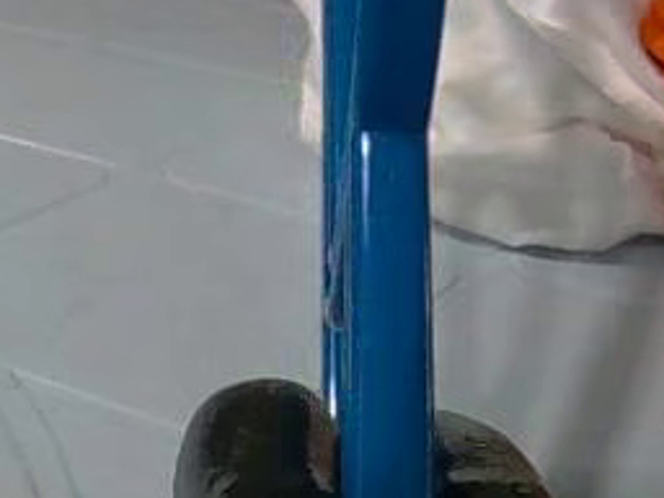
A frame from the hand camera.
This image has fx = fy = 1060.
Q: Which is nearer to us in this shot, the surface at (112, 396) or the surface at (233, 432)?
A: the surface at (233, 432)
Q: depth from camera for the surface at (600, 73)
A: approximately 29.9 cm
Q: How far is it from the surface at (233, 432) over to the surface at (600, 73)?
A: approximately 23.9 cm
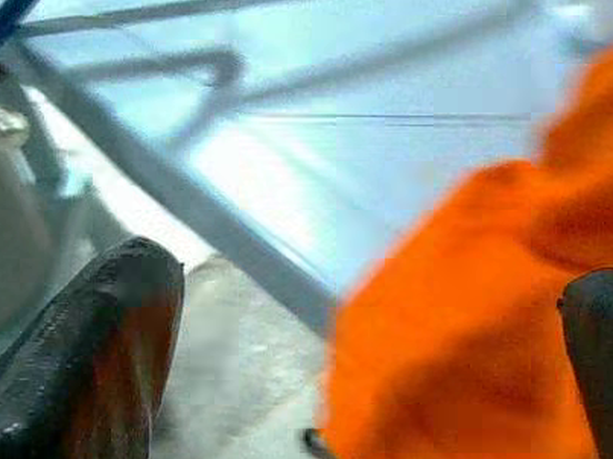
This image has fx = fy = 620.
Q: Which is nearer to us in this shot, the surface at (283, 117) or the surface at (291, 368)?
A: the surface at (283, 117)
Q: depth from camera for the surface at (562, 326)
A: approximately 10.6 cm
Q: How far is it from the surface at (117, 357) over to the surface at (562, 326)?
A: approximately 7.6 cm
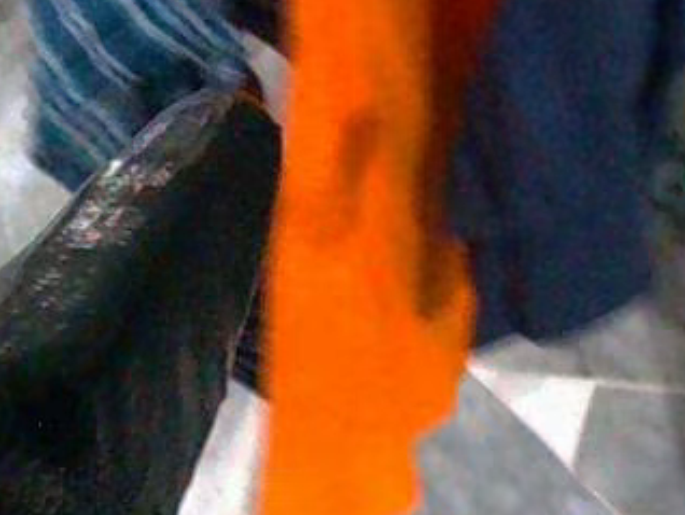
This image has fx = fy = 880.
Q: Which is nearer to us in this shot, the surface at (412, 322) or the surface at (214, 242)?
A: the surface at (214, 242)
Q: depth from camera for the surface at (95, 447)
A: approximately 6.8 cm
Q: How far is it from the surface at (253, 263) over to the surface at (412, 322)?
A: approximately 34.5 cm
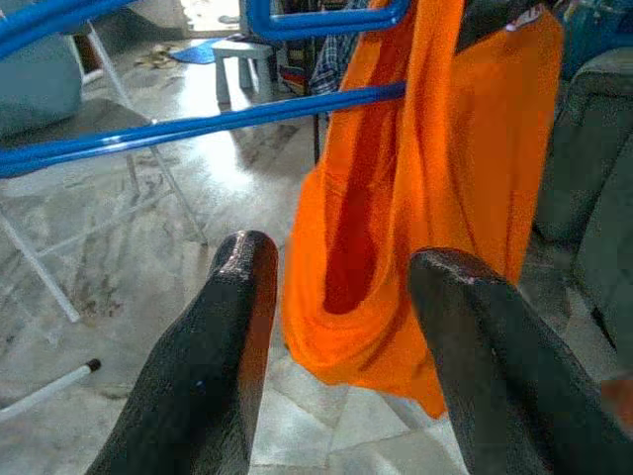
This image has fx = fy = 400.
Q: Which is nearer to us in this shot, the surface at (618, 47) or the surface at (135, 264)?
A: the surface at (618, 47)
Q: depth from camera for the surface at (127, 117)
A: approximately 102.7 cm
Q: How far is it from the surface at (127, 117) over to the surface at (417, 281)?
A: approximately 111.2 cm
